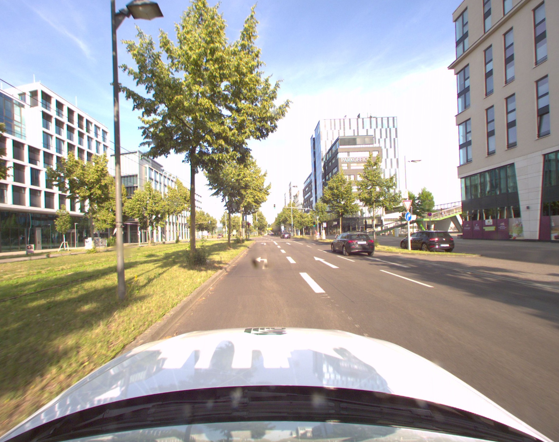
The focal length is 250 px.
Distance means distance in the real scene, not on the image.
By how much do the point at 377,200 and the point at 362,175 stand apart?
113 inches

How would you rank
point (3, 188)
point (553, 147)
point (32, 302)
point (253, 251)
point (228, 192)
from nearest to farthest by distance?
1. point (32, 302)
2. point (228, 192)
3. point (253, 251)
4. point (553, 147)
5. point (3, 188)

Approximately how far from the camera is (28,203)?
123ft

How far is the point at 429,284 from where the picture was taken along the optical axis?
7.35m

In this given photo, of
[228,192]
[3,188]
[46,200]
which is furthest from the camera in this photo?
[46,200]

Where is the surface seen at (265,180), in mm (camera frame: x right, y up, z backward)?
(-1919, 4880, -31112)

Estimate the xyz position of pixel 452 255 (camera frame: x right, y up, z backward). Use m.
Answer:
(9.67, -1.94, -15.04)

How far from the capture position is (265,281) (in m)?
7.70

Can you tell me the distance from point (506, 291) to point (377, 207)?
15597 mm

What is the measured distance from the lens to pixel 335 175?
30165mm

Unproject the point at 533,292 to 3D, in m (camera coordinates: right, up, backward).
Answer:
(6.12, -1.72, -6.56)

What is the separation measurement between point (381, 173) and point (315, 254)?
29.3ft

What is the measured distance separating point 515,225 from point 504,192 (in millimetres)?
3153

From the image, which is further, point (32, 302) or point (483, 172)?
point (483, 172)

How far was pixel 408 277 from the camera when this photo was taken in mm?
8555

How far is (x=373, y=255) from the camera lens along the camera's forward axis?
15.6 meters

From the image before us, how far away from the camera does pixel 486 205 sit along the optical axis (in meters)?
27.0

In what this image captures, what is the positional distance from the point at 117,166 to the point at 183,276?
12.9 ft

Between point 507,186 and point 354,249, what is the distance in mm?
19534

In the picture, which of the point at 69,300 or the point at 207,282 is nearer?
the point at 69,300

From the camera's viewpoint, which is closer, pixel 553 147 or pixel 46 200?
pixel 553 147

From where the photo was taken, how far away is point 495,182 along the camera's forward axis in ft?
85.8

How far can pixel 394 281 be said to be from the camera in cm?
772
